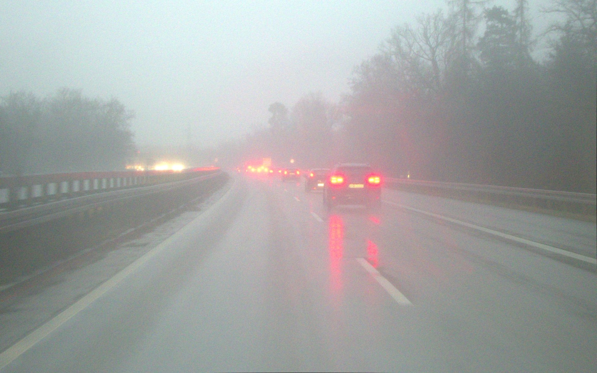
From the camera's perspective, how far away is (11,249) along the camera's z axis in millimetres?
14098

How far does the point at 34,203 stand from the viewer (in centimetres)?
1891

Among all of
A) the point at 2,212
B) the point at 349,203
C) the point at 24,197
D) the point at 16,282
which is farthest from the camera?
the point at 349,203

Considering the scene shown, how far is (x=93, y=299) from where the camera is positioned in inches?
479

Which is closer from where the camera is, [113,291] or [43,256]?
[113,291]

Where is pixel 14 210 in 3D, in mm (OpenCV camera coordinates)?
(-4337, 430, 16388)

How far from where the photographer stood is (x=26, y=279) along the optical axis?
43.2ft

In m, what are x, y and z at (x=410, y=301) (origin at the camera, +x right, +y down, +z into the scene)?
(1.32, 1.36, 12.29)

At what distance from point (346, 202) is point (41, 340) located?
86.8 feet

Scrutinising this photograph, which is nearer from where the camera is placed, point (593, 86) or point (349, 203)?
point (593, 86)

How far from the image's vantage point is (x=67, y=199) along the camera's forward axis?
21.7 m

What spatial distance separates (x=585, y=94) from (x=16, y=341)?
68.9 ft

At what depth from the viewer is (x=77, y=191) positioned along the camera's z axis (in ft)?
75.2

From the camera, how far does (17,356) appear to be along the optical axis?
8505 mm

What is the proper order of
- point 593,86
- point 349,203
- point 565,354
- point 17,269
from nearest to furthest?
1. point 565,354
2. point 17,269
3. point 593,86
4. point 349,203

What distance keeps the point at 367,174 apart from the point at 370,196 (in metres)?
0.72

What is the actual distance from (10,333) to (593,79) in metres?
20.8

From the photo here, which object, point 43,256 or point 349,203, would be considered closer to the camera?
point 43,256

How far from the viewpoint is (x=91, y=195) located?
79.9 ft

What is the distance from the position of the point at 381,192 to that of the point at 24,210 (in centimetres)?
1874

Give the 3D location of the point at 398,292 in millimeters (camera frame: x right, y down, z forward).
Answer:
(1261, 1353, 13153)

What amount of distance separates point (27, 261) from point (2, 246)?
0.43m

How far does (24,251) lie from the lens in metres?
14.1
